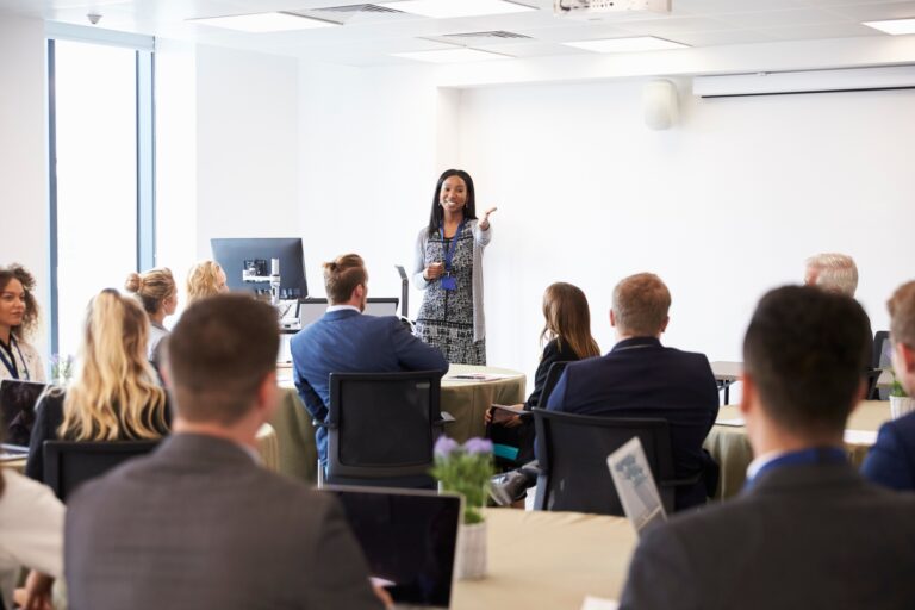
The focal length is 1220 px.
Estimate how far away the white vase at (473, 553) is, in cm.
260.4
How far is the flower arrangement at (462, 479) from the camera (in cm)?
260.7
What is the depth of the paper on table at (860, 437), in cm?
446.9
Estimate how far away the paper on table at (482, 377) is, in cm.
635.9
